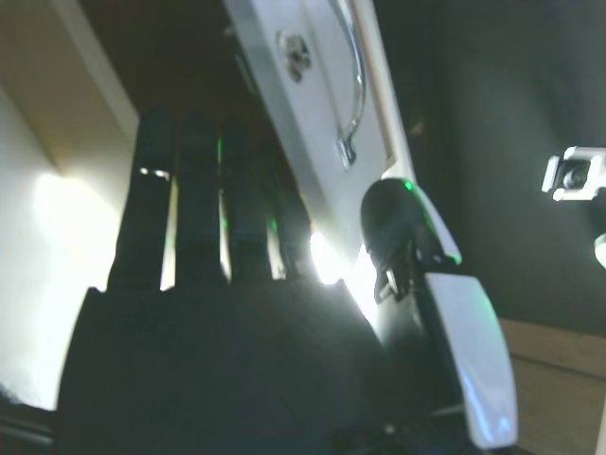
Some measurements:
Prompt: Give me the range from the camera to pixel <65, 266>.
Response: 30.5 cm.

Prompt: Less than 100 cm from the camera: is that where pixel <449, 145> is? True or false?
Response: True.

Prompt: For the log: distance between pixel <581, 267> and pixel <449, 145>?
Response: 47.8 cm.

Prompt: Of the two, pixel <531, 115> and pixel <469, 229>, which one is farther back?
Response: Pixel <469, 229>.

